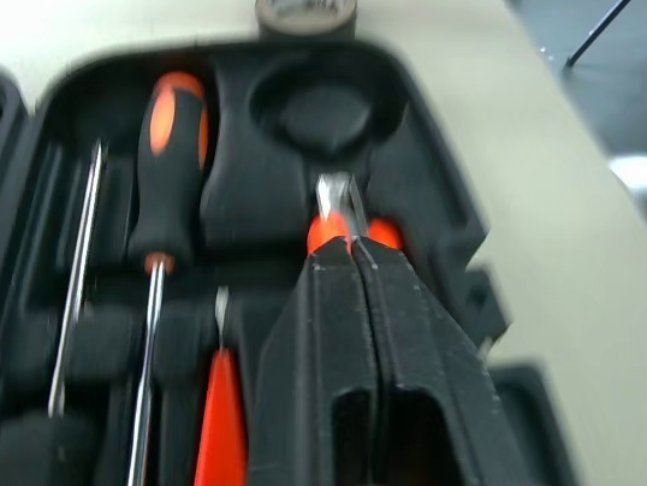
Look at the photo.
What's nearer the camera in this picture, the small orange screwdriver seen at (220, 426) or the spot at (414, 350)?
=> Closer: the spot at (414, 350)
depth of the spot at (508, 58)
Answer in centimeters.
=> Approximately 22.7 cm.
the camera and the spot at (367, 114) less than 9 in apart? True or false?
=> True
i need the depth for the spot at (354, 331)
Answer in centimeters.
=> It's about 6.5 cm away.
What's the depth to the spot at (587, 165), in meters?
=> Approximately 0.190 m.
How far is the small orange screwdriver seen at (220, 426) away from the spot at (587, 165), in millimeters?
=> 168 mm
